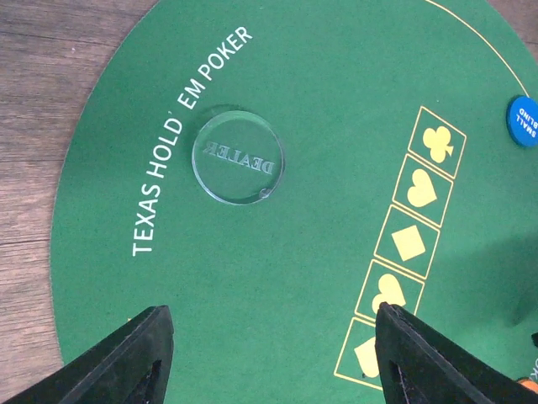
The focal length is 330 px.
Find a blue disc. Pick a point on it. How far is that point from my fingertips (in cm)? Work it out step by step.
Where the fingertips would meet: pixel (274, 325), depth: about 9.5 cm
Blue disc: pixel (522, 115), depth: about 31.5 cm
Forward = object depth - fingertip depth = 31.5 - 9.5 = 22.0 cm
Right of the fingertips: about 24.1 cm
Down from the fingertips: about -12.1 cm
Distance = sqrt(forward^2 + right^2 + down^2) = sqrt(22.0^2 + 24.1^2 + (-12.1)^2) = 34.8 cm
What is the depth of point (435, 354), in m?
0.066
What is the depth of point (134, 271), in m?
0.192
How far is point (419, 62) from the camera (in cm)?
27.8
